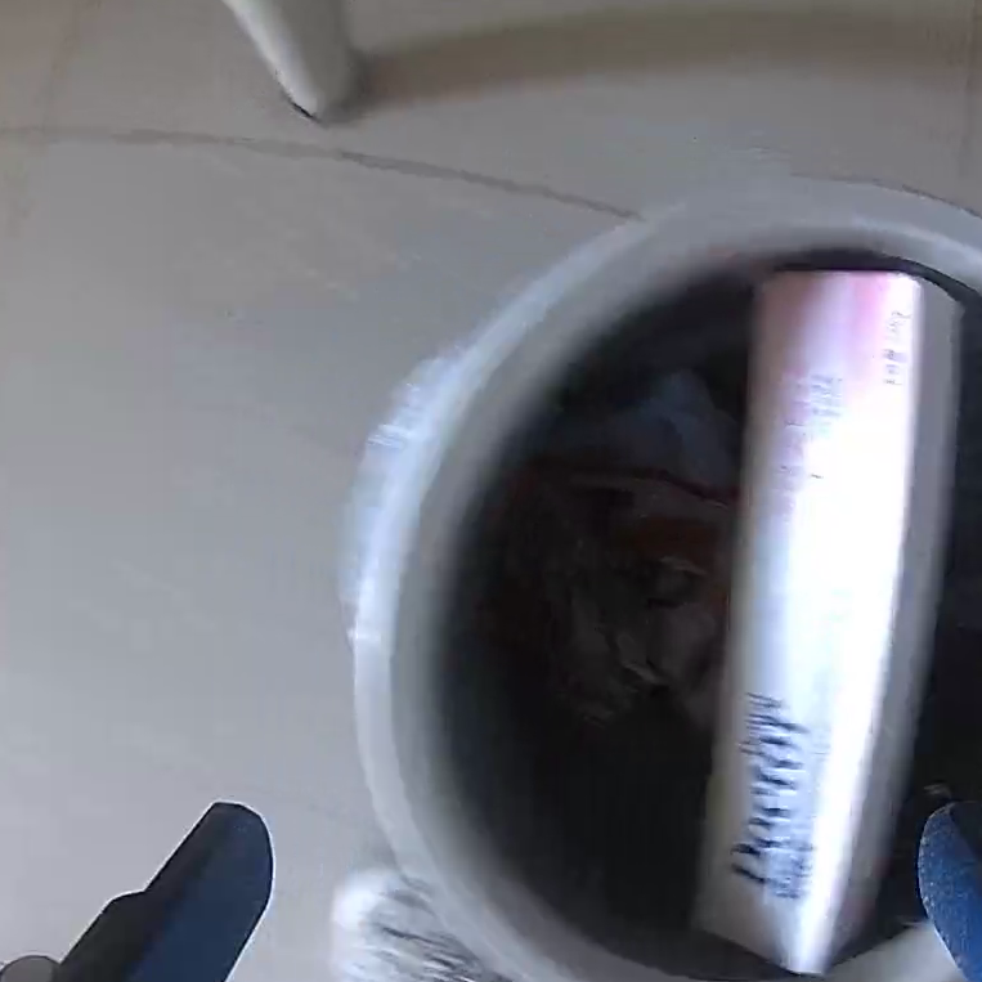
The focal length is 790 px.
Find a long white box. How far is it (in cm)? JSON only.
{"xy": [830, 606], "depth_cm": 21.8}
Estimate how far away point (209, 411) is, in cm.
41.8
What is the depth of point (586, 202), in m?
0.430
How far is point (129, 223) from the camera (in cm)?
38.6
